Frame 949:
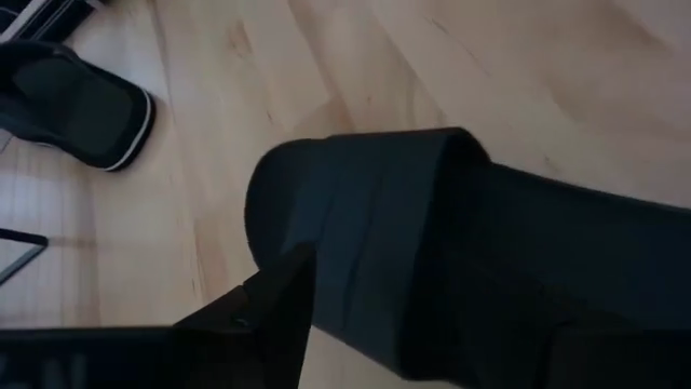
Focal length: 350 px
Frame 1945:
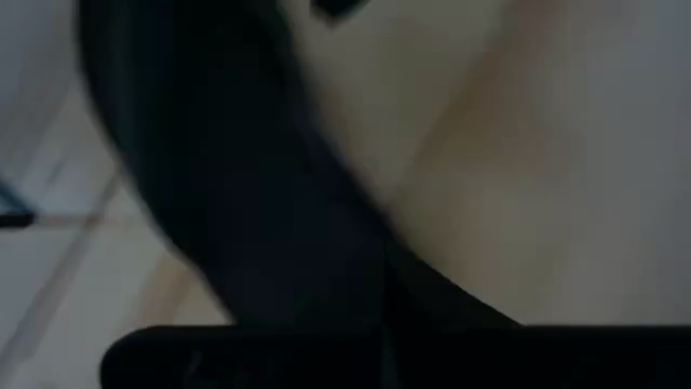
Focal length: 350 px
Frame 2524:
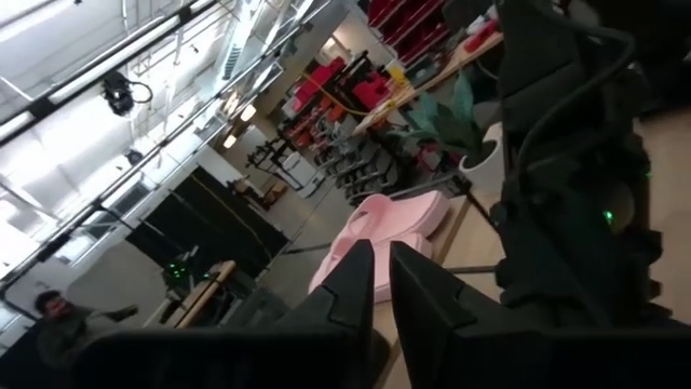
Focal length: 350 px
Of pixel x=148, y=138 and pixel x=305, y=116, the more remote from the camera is pixel x=148, y=138.
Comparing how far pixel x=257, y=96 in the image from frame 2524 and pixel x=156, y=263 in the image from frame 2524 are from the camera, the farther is pixel x=257, y=96 in the image from frame 2524.
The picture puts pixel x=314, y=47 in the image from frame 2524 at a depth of five thousand one hundred thirteen millimetres.
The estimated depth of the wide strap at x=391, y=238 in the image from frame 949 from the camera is one hundred twenty-seven millimetres.
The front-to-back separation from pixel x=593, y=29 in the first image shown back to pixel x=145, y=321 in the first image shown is eighty-one millimetres.
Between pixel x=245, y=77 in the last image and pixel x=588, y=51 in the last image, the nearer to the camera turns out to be pixel x=588, y=51 in the last image.
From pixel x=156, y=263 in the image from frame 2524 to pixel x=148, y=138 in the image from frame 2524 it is one thousand nine hundred three millimetres.
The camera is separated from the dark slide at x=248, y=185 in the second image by one hundred sixty-five millimetres.
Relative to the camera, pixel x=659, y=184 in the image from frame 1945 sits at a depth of one hundred forty millimetres.
